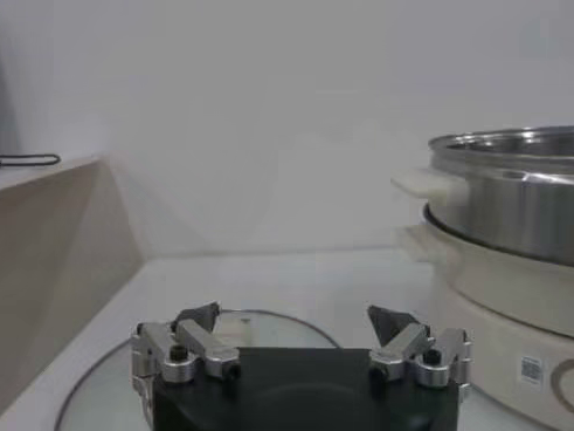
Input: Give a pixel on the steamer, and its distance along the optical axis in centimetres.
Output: x=559, y=199, 26.3 centimetres
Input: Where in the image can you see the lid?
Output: x=104, y=387
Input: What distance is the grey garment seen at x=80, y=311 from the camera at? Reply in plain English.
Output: I'd need a view that shows the grey garment, and this one doesn't.
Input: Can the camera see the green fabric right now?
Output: no
